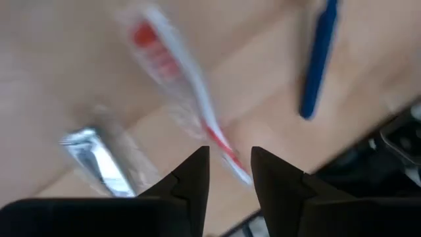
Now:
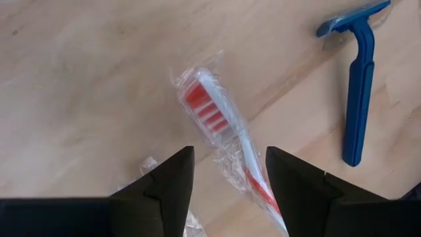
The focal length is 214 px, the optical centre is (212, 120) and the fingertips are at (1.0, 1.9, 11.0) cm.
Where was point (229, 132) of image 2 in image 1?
[183, 80]
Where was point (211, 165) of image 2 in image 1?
[165, 113]
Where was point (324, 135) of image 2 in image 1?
[283, 89]
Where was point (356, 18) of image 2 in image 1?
out of view
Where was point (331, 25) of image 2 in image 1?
out of view
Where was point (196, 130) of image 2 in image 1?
[147, 75]
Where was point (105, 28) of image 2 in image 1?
out of view
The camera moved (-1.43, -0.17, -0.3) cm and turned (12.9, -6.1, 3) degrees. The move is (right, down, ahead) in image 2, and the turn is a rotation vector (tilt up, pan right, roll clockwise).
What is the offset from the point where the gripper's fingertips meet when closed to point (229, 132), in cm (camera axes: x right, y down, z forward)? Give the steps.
Match in image 1: (183, 80)
Lens distortion: small
With the camera's turn undone = (183, 80) rotated by (-12.9, 6.1, -3) degrees = (206, 130)
Disparity in x = 206 − 229 = -23 px
Pixels from centre = 206 − 212 = -6 px
Depth = (focal length × move right − pixels from centre × move ahead) / disparity = (214 × (-1.43) − (-6) × (-0.3)) / (-23) = (-306.02 − 1.8) / (-23) = -307.82 / (-23) = 13.4 cm
Right of the camera = (x − centre x) × depth / focal length = (229 − 212) × 13.4 / 214 = 1.1 cm
Down from the camera = (y − centre y) × depth / focal length = (132 − 120) × 13.4 / 214 = 0.8 cm
Offset = (right, down, depth) − fingertips = (1.1, 0.8, 13.4) − (1.0, 1.9, 11.0) = (0.1, -1.1, 2.4) cm
Is that point where the fingertips would close? no
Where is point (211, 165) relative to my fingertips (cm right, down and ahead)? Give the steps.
Match in image 1: (165, 113)
Lens distortion: small
With the camera's turn undone = (165, 113) rotated by (-12.9, 6.1, -3) degrees = (189, 163)
Disparity in x = 189 − 211 = -22 px
Pixels from centre = 189 − 212 = -23 px
Depth = (focal length × move right − pixels from centre × move ahead) / disparity = (214 × (-1.43) − (-23) × (-0.3)) / (-22) = (-306.02 − 6.9) / (-22) = -312.92 / (-22) = 14.2 cm
Right of the camera = (x − centre x) × depth / focal length = (211 − 212) × 14.2 / 214 = -0.1 cm
Down from the camera = (y − centre y) × depth / focal length = (165 − 120) × 14.2 / 214 = 3.0 cm
Offset = (right, down, depth) − fingertips = (-0.1, 3.0, 14.2) − (1.0, 1.9, 11.0) = (-1.1, 1.1, 3.2) cm
Is that point where the fingertips would close? no
